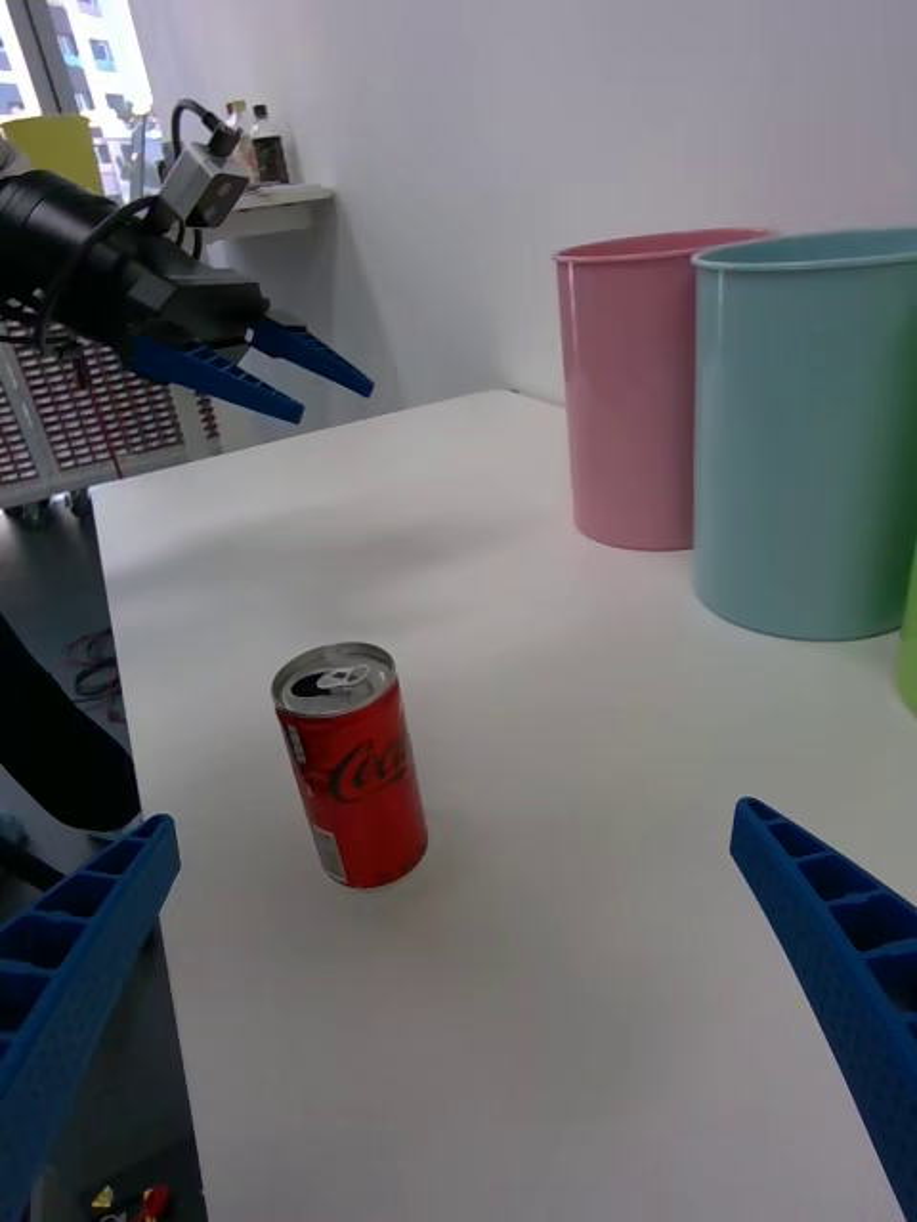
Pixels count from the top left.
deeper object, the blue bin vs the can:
blue bin
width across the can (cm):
4.8
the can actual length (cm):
10.9
